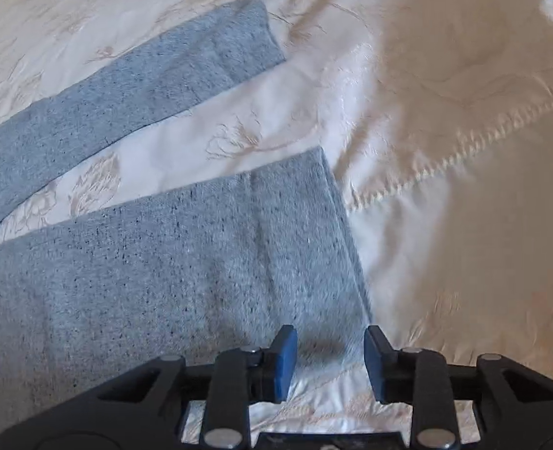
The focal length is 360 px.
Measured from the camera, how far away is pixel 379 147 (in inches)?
8.88

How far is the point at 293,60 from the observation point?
0.284 meters

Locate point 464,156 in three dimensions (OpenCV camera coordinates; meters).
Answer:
(0.109, -0.042, 0.191)

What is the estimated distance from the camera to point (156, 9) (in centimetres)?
38.3

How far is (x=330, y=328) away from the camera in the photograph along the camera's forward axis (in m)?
0.177

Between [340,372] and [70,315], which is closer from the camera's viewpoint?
[340,372]

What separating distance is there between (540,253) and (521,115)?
82 millimetres

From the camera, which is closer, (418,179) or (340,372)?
(340,372)

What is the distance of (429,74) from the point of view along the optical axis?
0.750 ft

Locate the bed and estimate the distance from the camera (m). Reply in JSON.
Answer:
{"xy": [516, 168], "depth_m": 0.167}

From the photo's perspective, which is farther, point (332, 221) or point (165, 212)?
point (165, 212)

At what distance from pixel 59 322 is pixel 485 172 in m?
0.302

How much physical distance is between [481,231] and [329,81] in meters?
0.161

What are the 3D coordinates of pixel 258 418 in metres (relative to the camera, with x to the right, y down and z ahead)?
(-0.013, 0.104, 0.178)

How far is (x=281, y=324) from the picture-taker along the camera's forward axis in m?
0.185

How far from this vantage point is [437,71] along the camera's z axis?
0.739ft

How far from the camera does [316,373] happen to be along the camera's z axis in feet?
0.579

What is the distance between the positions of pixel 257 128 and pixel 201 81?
8.5cm
